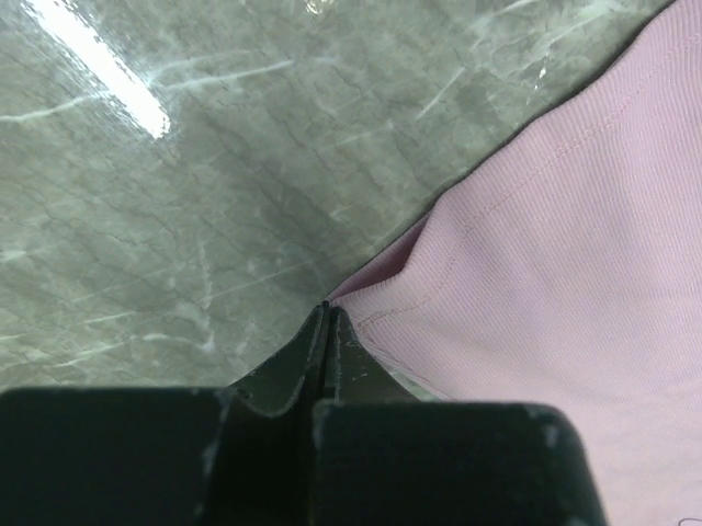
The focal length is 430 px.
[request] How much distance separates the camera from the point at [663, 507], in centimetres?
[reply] approximately 30.3 centimetres
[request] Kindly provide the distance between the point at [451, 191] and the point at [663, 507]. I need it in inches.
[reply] approximately 12.3 inches
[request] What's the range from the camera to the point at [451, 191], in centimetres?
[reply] approximately 14.9 centimetres
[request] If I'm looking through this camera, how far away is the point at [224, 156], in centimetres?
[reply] approximately 12.9 centimetres
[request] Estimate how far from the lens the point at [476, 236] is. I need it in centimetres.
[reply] approximately 15.9 centimetres
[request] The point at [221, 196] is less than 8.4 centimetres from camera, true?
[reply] no
